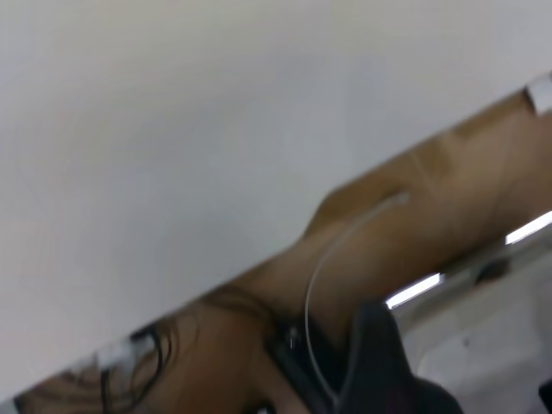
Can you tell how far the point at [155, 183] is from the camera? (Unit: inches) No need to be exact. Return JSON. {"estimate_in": 17}
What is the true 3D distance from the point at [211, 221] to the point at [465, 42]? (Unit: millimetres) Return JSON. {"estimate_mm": 258}
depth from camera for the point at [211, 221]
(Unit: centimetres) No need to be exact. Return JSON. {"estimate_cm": 43}
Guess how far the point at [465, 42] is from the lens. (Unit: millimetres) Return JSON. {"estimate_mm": 444}
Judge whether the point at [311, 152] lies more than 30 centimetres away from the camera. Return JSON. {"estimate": true}
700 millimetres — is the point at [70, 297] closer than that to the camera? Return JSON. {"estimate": true}
